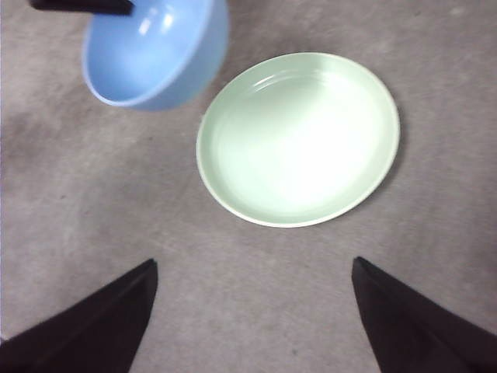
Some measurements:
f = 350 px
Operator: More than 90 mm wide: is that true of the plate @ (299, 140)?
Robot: Yep
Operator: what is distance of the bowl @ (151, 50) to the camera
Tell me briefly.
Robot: Looks like 336 mm.
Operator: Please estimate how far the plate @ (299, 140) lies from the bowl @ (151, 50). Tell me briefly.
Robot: Around 169 mm, point to point.
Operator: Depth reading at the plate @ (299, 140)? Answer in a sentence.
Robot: The camera is 367 mm from the plate @ (299, 140).
